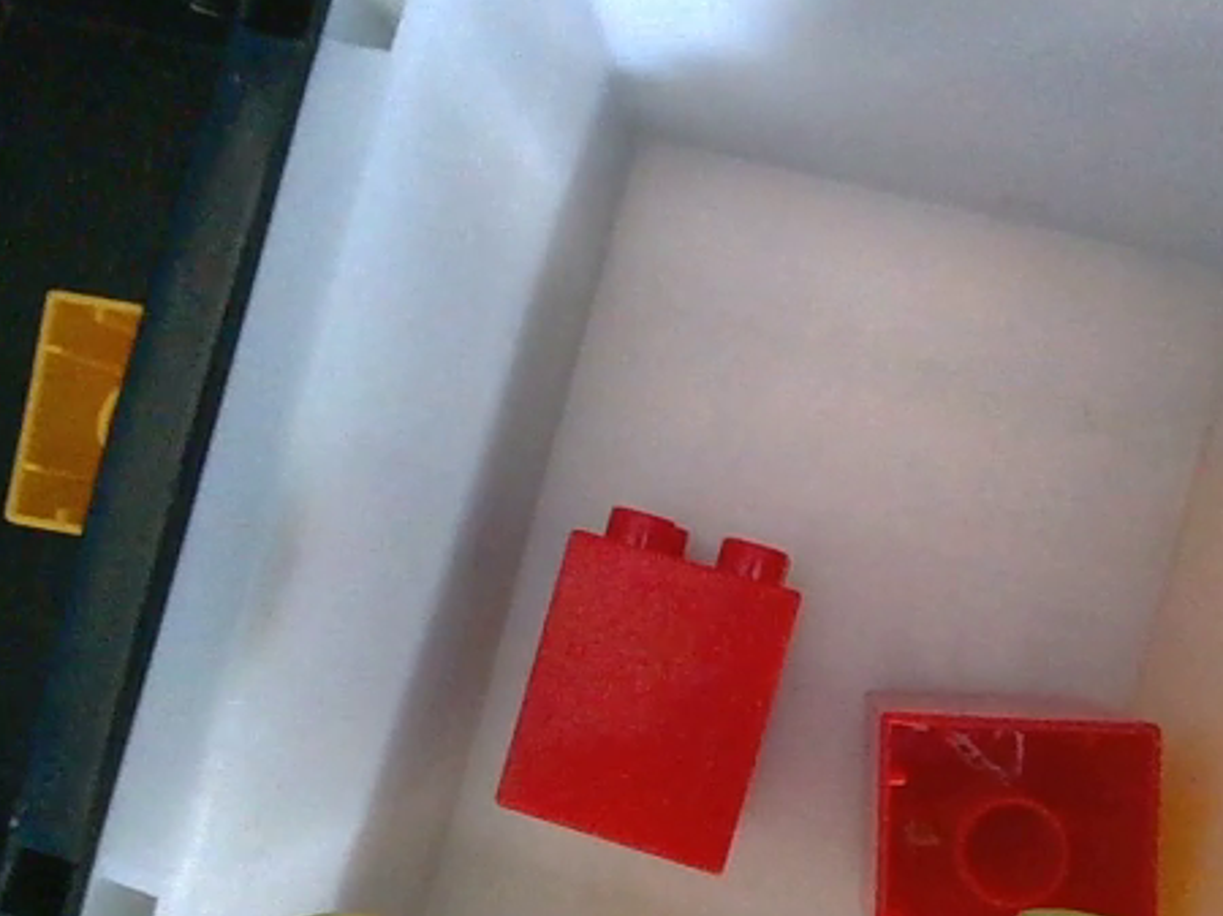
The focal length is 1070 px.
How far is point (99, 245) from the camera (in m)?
0.186
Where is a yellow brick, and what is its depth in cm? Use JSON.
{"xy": [77, 411], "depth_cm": 14.1}
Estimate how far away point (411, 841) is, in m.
0.158
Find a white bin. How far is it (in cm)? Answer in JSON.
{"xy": [485, 235], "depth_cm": 12.5}
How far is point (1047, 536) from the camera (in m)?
0.164
